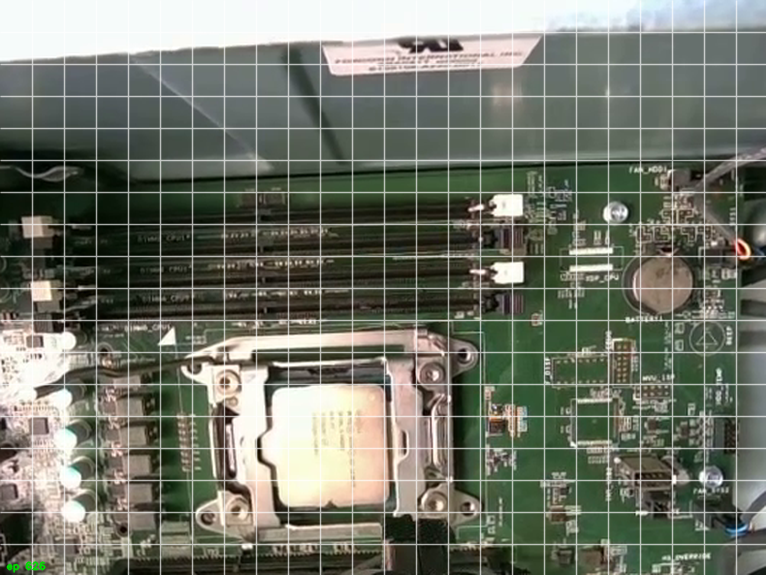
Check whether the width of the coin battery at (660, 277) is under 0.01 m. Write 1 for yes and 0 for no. 0
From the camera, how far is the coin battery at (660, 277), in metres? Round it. 0.19 m.
